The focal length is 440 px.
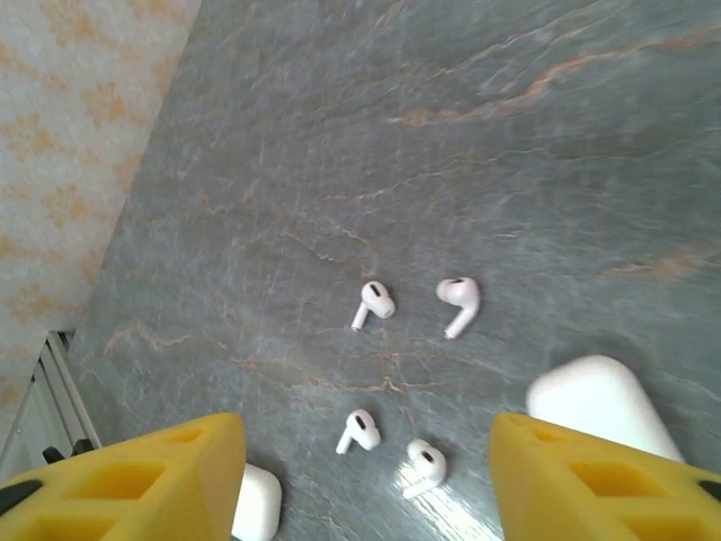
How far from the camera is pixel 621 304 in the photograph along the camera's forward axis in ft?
0.614

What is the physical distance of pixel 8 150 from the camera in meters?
0.511

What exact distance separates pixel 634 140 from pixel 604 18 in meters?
0.068

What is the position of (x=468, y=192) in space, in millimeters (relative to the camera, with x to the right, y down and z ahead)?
(57, -41, 244)

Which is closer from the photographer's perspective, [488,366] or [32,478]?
[32,478]

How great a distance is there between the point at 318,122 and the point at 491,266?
0.185m

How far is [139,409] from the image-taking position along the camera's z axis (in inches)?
16.66

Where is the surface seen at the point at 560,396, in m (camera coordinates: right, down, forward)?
(0.080, 0.053, 0.179)

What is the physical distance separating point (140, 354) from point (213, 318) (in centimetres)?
12.9

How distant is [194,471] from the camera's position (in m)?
0.069

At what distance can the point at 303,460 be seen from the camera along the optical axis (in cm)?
28.1

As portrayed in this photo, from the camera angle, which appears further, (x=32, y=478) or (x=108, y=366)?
(x=108, y=366)

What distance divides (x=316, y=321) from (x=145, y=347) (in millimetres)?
236

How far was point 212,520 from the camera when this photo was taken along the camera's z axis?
2.98 inches

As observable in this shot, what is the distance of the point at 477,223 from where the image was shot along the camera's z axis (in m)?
0.236

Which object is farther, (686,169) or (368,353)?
(368,353)

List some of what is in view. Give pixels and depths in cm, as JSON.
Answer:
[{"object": "counter", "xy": [451, 113], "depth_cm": 26.1}, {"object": "earbuds", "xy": [372, 302], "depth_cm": 25.6}]

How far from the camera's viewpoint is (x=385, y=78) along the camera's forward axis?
0.984ft
